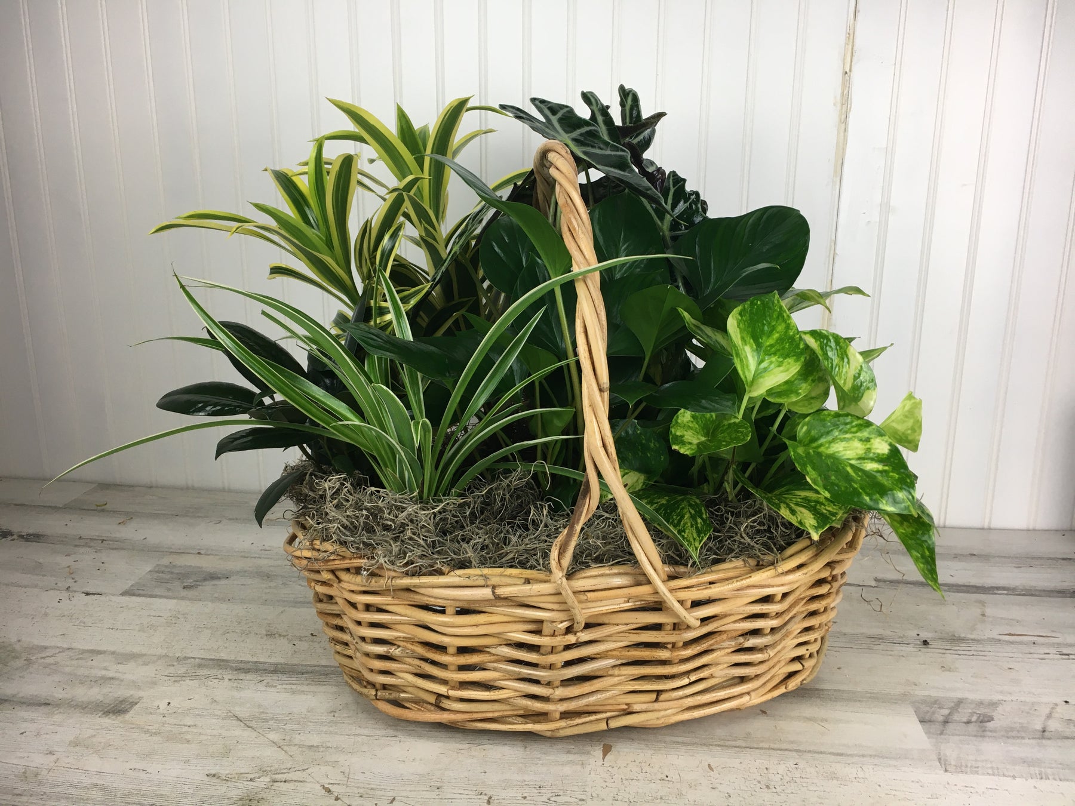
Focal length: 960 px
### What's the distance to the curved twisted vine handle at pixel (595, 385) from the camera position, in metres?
~0.578 m

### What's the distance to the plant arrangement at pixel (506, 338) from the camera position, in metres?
~0.696 m

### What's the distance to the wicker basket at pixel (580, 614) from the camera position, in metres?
~0.631 m

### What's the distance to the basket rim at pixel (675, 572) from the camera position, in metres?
~0.647 m

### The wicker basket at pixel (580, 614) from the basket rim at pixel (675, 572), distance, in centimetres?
~7.1 cm

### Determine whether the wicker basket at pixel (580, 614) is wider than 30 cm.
yes

